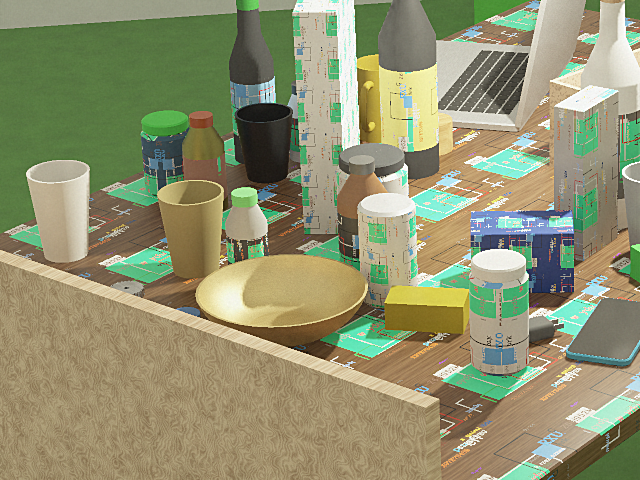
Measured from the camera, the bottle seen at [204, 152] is 2.72 m away.
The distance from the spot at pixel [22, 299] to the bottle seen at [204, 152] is 0.54 m.
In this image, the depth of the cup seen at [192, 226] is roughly 2.54 m.
